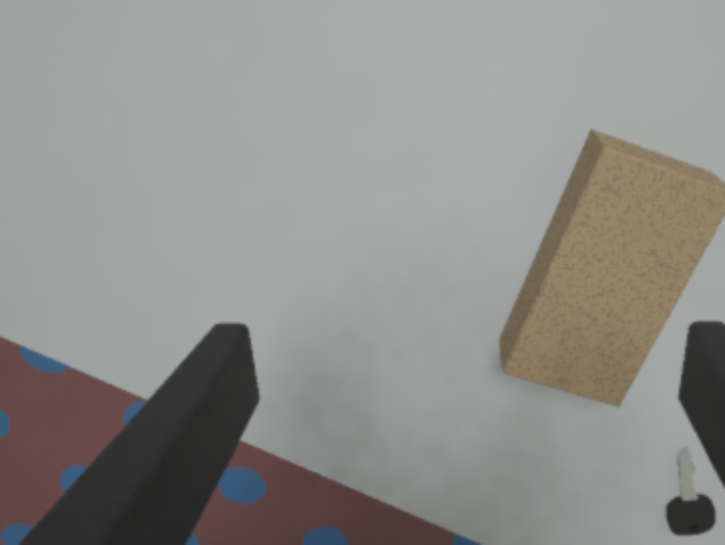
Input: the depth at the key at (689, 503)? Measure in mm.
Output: about 259 mm
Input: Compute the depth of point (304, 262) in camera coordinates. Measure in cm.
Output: about 23.6 cm
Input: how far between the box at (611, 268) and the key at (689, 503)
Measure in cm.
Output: about 13.1 cm
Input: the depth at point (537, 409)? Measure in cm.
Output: about 25.2 cm
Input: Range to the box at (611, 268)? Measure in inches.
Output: about 7.7 in
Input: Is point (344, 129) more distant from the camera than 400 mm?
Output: no
